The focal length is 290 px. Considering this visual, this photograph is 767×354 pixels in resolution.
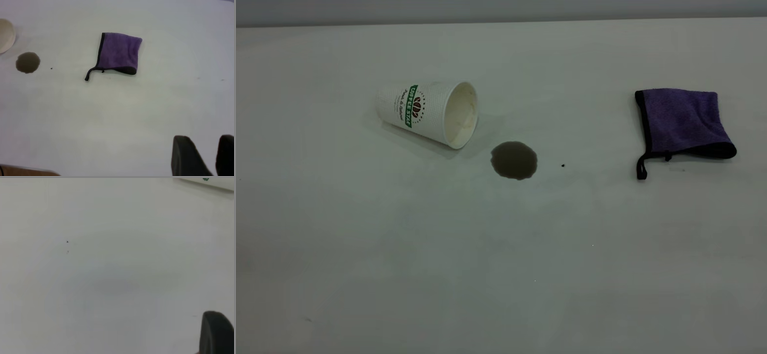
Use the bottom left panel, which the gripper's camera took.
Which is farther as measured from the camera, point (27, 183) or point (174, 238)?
point (27, 183)

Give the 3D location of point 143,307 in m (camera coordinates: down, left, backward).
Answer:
(0.070, -0.044, -0.494)

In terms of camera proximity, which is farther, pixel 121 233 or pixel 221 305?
pixel 121 233

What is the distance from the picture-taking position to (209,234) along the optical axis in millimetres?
543

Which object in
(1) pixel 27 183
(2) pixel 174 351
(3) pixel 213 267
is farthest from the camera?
(1) pixel 27 183

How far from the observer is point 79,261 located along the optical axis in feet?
1.768

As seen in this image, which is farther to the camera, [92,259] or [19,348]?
[92,259]

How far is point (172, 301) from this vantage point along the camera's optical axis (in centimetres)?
49.4

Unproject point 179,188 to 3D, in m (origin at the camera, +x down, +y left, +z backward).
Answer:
(-0.157, -0.127, -0.592)

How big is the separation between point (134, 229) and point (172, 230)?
0.242ft

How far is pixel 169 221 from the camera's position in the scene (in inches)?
22.10

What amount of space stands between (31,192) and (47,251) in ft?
0.484

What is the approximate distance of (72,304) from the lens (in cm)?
50.6

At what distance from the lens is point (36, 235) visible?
0.569 m

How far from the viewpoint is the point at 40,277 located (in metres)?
0.531

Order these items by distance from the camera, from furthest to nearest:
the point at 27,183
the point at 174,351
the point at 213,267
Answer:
the point at 27,183, the point at 213,267, the point at 174,351

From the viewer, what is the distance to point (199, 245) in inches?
21.04

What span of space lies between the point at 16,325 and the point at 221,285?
35.3 cm

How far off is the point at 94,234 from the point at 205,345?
0.460 meters

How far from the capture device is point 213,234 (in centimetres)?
54.2

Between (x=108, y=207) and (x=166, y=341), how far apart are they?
284 mm

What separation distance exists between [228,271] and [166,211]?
16.6 centimetres

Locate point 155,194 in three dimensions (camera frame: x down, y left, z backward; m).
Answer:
(-0.144, -0.078, -0.591)
